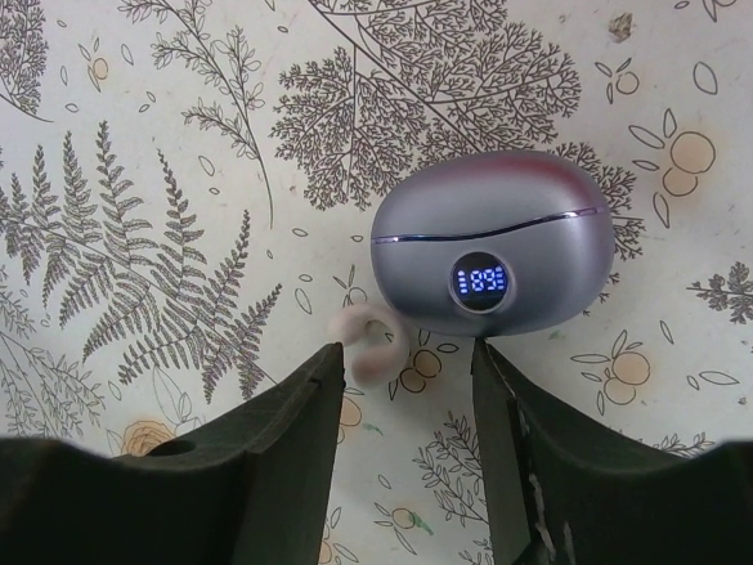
> Left or right: which way must the jaws travel to line up with the charging case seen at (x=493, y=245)?
A: left
B: right
B
